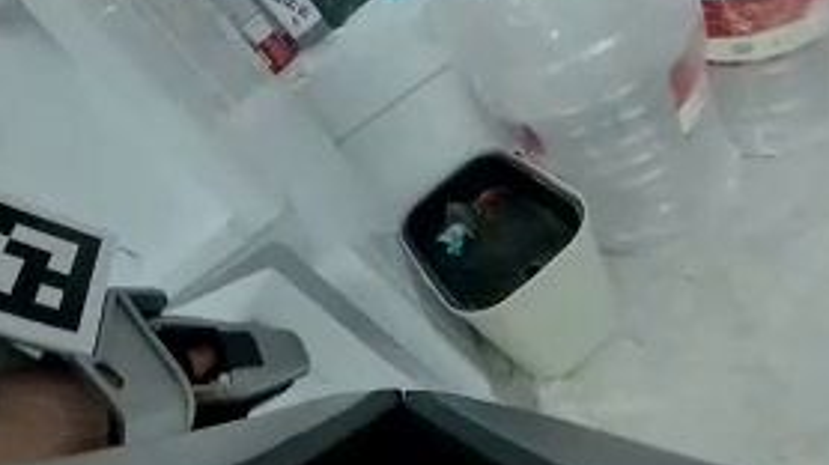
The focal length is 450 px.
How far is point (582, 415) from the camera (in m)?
0.45
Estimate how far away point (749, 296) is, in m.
0.43
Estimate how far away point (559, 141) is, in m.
0.48
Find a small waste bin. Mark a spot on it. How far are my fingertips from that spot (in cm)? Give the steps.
Where the fingertips would meet: pixel (384, 388), depth: about 10.7 cm
Small waste bin: pixel (499, 239), depth: about 54.7 cm
Ahead = object depth - fingertip depth = 54.7 - 10.7 = 44.0 cm
Right of the fingertips: about 11.5 cm
Down from the fingertips: about 2.5 cm
Straight-line distance = sqrt(ahead^2 + right^2 + down^2) = sqrt(44.0^2 + 11.5^2 + 2.5^2) = 45.5 cm
